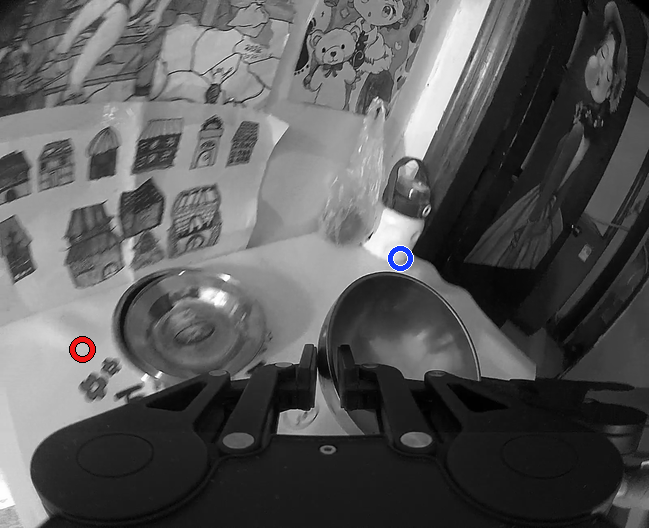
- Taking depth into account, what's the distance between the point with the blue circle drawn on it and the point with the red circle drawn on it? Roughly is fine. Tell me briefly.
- ~538 millimetres
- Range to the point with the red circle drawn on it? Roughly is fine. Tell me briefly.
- Around 240 millimetres.
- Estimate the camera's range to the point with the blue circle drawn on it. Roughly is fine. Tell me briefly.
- I'd estimate 575 millimetres.
